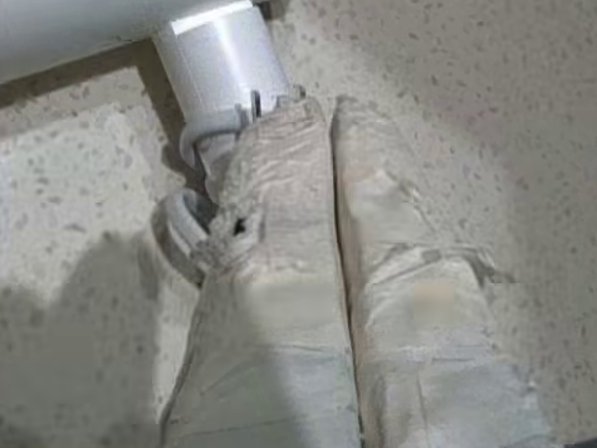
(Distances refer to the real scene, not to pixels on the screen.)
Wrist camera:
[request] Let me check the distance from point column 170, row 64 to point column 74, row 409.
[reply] about 10.7 centimetres
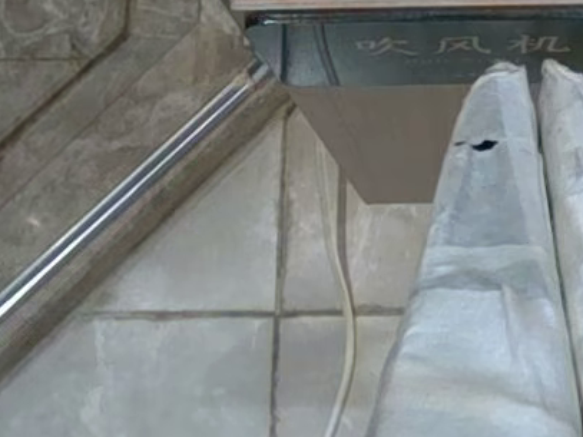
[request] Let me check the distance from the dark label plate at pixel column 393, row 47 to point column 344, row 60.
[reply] about 1.4 centimetres
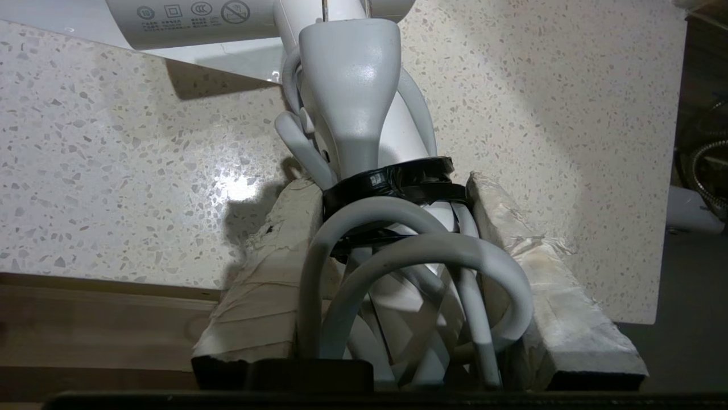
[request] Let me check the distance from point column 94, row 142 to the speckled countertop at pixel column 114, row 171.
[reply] about 2.0 centimetres
